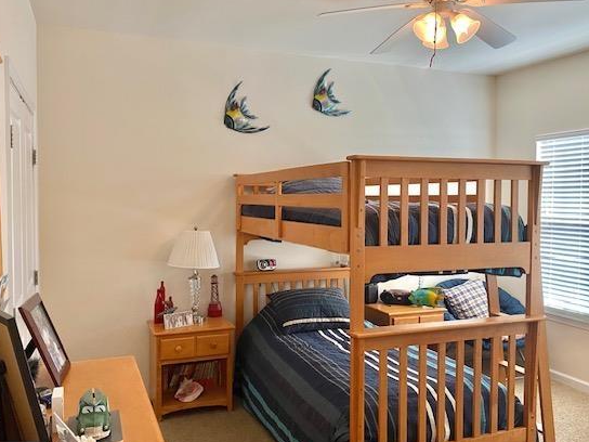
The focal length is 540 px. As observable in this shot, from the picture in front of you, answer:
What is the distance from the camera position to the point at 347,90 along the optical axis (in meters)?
4.40

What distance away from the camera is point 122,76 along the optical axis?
375cm

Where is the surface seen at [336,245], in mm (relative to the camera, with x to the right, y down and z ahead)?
(182, 106, 2368)

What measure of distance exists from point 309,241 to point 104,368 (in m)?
1.12

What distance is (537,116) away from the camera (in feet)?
14.9

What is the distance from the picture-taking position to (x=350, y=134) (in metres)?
4.43

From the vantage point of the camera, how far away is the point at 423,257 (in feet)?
7.77

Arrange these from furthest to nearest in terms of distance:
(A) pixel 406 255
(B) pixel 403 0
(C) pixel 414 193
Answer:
(C) pixel 414 193
(B) pixel 403 0
(A) pixel 406 255

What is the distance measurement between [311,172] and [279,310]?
1.48 metres

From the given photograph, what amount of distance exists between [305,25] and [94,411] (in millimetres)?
2794

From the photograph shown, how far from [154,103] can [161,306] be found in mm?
1428

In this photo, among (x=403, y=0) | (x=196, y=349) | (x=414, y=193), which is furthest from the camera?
(x=414, y=193)

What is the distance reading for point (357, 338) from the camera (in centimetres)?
232

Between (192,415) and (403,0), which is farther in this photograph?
(192,415)

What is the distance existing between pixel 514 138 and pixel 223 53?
2.64m

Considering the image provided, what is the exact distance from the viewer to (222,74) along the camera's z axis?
13.1ft

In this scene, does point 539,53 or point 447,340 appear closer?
point 447,340

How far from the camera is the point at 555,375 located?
14.2 feet

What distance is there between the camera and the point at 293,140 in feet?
13.9

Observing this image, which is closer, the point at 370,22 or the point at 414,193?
the point at 370,22

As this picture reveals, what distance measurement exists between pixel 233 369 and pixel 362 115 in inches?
88.9

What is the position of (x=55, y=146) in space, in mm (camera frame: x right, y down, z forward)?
(-1596, -496, 3621)

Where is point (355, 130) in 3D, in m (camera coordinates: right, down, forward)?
(0.50, -0.74, 4.45)
